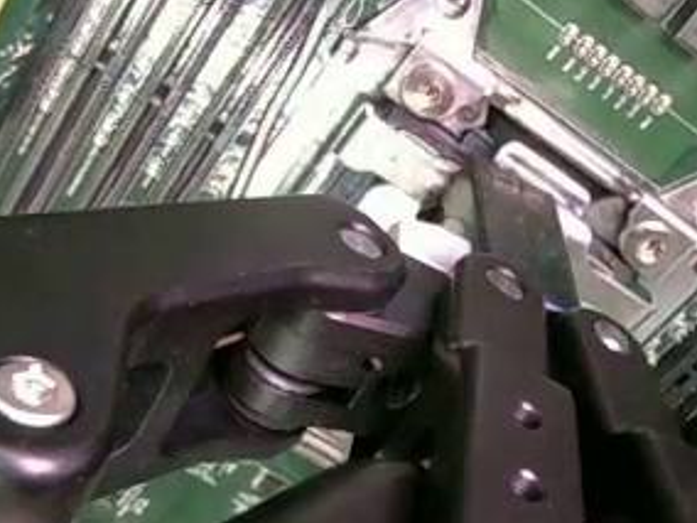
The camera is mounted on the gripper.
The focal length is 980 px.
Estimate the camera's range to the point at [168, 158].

16.9 centimeters

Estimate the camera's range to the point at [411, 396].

11.5 centimeters

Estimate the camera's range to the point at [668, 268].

16.4 centimeters

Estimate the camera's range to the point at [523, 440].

9.1 centimeters

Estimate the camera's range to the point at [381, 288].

11.5 centimeters

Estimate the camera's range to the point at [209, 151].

16.8 centimeters

